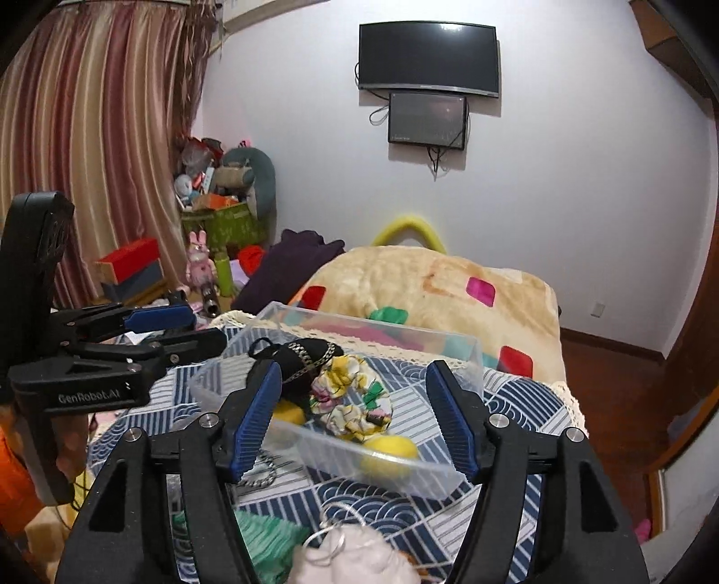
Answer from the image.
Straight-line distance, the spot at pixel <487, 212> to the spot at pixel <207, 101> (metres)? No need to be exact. about 2.14 m
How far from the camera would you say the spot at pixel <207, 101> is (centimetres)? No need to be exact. about 154 cm
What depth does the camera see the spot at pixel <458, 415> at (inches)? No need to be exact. about 3 in
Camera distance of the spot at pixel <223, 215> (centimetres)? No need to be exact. about 143 cm
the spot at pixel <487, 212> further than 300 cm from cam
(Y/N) N
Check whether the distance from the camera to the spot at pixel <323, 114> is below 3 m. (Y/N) Y
